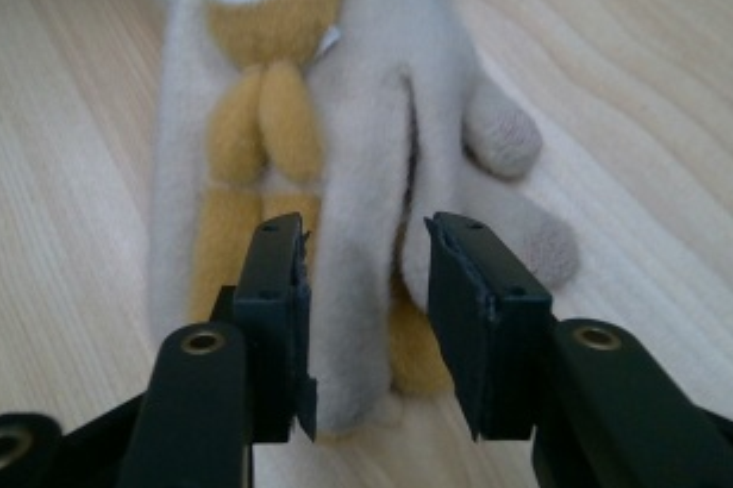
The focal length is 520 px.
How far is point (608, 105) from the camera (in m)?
0.167
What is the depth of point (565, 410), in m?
0.063
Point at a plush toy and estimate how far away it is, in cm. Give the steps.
Position in the image: (339, 117)
Edge pixels: (155, 187), (528, 166)
Size in the image = sqrt((528 - 155)^2 + (187 - 166)^2) = 374 px
True size ≈ 10.9 cm
Depth = focal length * true size / size in the image = 520 * 10.9 / 374 = 15.2 cm
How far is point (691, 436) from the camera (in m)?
0.052
